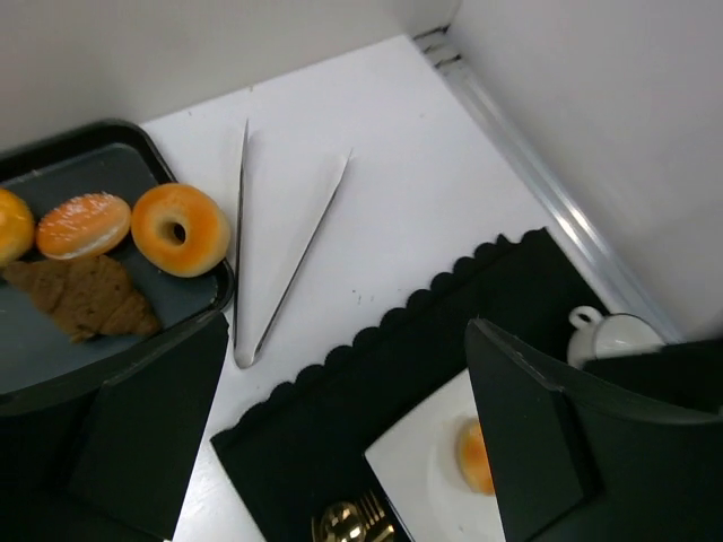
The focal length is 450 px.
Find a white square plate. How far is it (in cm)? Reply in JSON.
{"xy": [412, 457], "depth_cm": 42.1}
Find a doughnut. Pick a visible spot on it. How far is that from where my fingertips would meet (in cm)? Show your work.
Where the fingertips would meet: at (343, 324), depth ≈ 14.9 cm
Doughnut: at (179, 226), depth ≈ 42.5 cm
Forward = object depth − fingertip depth = 42.5 − 14.9 = 27.6 cm
Right of the fingertips ≈ -16.9 cm
Down from the fingertips ≈ -6.4 cm
Distance = √(forward² + right² + down²) = √(27.6² + (-16.9)² + (-6.4)²) = 33.0 cm
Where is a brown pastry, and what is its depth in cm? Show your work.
Position in the image: (88, 296)
Edges: (78, 259), (84, 339)
Apparent size = √((84 − 78)² + (339 − 259)²) = 80 px
Actual size ≈ 6.8 cm
Depth = focal length × actual size / apparent size = 450 × 6.8 / 80 = 38.2 cm
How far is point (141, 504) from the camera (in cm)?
9.7
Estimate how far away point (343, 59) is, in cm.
59.5
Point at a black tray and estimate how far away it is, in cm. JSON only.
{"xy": [111, 157], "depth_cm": 46.6}
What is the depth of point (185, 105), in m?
0.506
